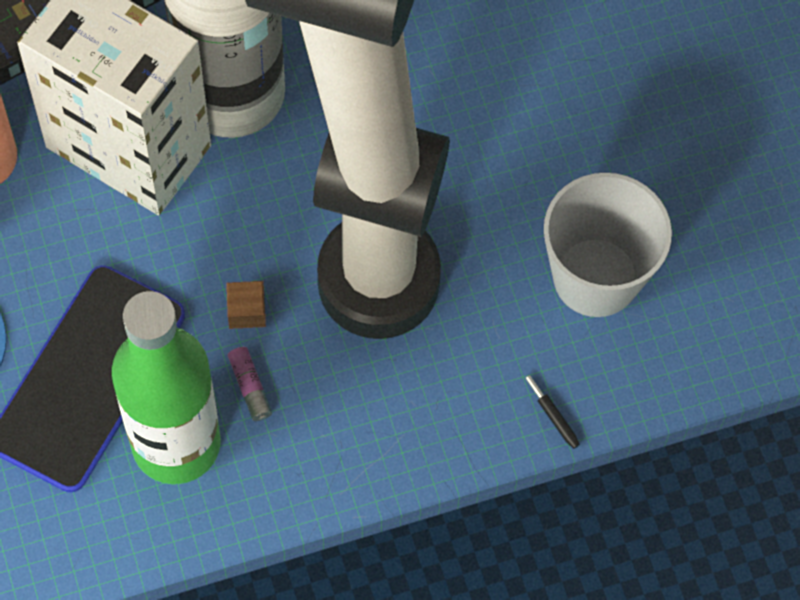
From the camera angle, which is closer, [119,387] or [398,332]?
[119,387]

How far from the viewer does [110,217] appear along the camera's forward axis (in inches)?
65.58

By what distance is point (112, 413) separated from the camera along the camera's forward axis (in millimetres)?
1603

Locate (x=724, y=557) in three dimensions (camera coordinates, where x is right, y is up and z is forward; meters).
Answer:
(0.336, -0.266, 2.479)

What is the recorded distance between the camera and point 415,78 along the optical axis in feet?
5.611

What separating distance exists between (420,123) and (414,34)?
71mm

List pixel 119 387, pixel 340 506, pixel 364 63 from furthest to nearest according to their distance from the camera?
pixel 340 506, pixel 119 387, pixel 364 63

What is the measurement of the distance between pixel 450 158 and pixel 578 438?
0.734ft

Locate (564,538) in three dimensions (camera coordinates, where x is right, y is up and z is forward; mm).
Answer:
(171, -247, 2484)

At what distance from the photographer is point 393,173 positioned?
1392 mm

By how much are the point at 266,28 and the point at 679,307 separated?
1.127ft

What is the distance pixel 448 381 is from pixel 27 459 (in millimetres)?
287

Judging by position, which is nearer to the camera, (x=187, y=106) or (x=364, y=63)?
(x=364, y=63)

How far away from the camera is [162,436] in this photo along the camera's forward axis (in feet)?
4.927

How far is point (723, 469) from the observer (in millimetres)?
2515

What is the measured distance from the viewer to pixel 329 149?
1451mm

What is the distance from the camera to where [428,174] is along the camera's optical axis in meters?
1.446
